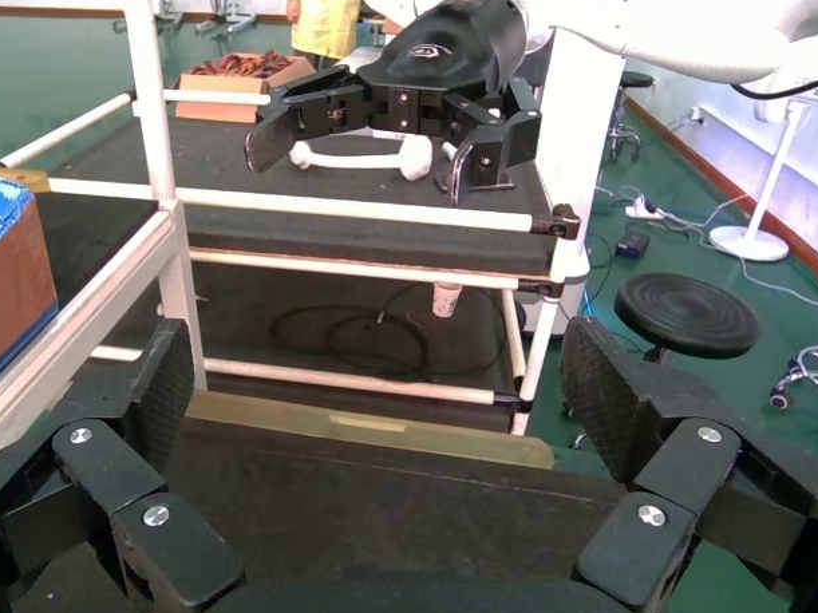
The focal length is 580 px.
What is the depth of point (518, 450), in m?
0.594
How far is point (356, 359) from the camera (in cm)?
134.8
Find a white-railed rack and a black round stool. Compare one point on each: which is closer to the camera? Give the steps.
White-railed rack: pixel (362, 206), depth ≈ 102.7 cm
Black round stool: pixel (688, 313), depth ≈ 136.3 cm
Comparison: 102.7 < 136.3
Answer: white-railed rack
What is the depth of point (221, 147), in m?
1.404
